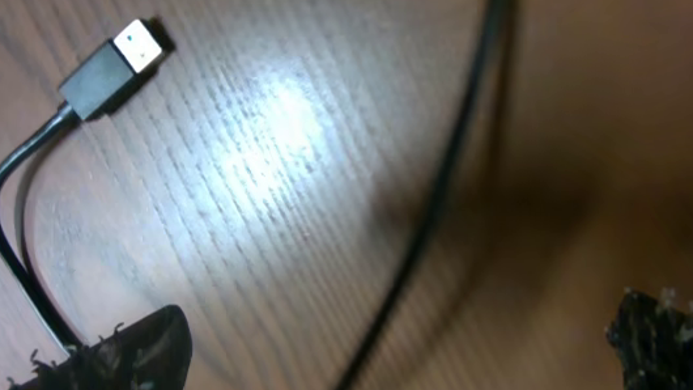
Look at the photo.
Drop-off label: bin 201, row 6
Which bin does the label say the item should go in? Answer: The label says it should go in bin 201.
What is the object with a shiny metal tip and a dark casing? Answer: It is a USB plug on the end of a cable.
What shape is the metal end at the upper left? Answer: The metal end is a flat rectangle.
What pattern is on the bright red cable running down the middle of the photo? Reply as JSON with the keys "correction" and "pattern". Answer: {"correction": "The cable down the middle is black, not bright red.", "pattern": "none visible"}
Horizontal alignment with the USB plug near (x=113, y=63) requires moving which way, left or right? Answer: Left.
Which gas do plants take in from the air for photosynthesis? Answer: Carbon dioxide
